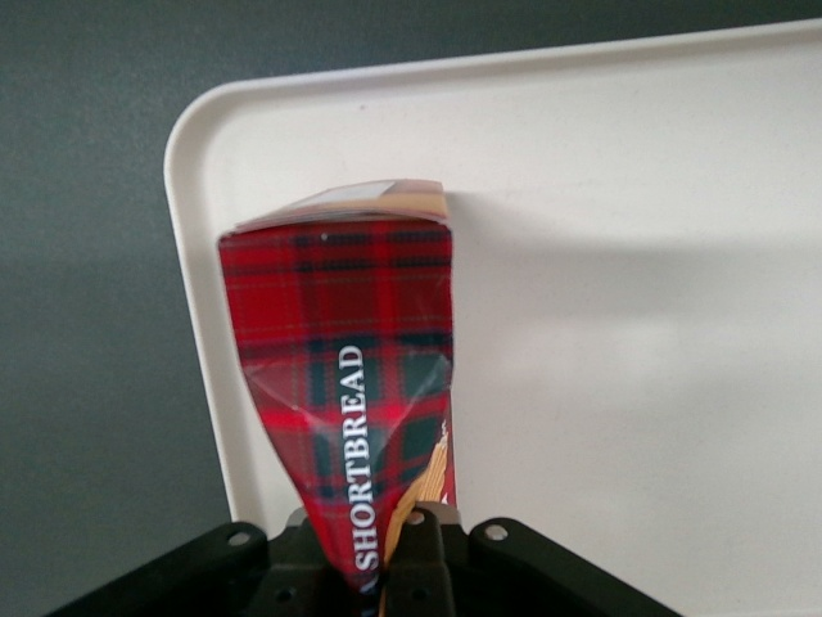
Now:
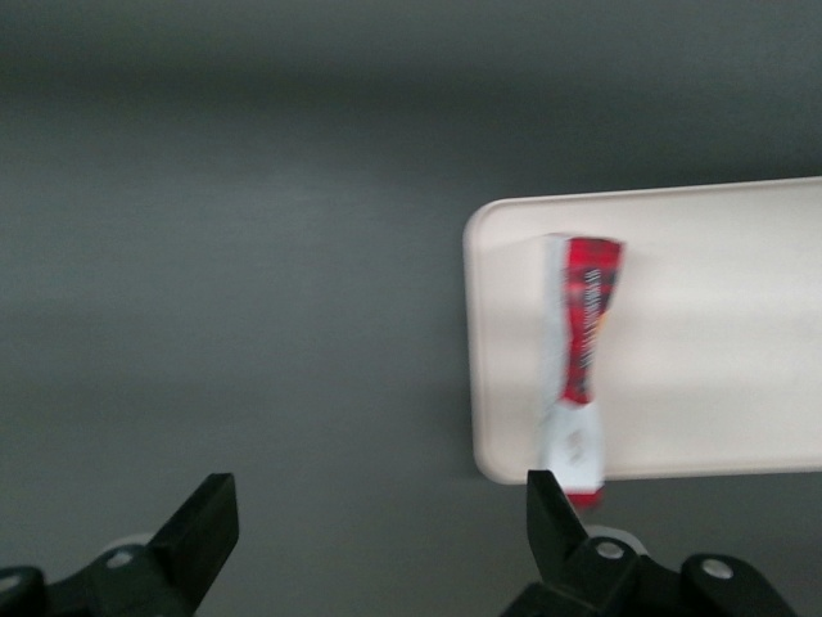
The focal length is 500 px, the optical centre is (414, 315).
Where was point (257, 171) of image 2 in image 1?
out of view
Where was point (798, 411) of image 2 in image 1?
out of view
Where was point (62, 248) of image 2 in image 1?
out of view
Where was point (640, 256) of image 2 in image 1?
[566, 213]
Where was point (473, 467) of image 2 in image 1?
out of view
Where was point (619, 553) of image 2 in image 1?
on the gripper
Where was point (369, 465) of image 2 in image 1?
out of view
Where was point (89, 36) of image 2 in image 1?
out of view
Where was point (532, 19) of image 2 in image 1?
out of view
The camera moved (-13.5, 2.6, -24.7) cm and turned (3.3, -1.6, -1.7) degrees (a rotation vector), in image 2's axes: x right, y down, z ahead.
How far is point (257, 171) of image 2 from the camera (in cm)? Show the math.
Match in image 1: out of view, so can't triangulate
Depth by eye ~ 44.9 cm
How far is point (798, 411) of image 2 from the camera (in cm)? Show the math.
Match in image 1: out of view, so can't triangulate
Depth by eye ~ 45.7 cm
